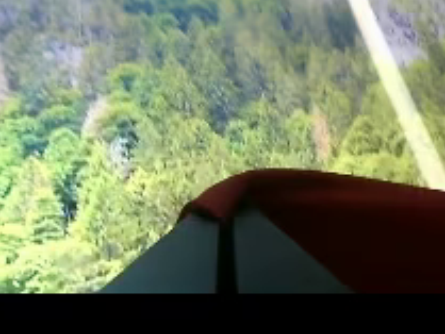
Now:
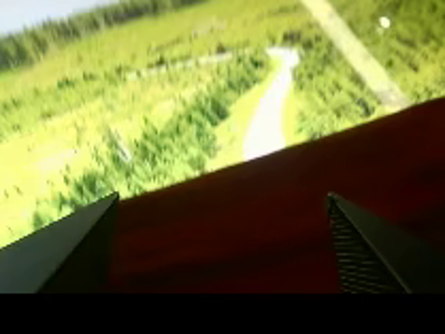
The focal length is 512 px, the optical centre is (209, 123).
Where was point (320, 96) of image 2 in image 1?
out of view
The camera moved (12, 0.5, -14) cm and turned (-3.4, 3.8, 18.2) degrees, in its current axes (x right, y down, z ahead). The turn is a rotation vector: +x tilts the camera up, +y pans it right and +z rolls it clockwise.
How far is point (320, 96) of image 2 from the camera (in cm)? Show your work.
Same point in image 1: out of view, so can't triangulate
Depth by eye ~ 64.8 cm
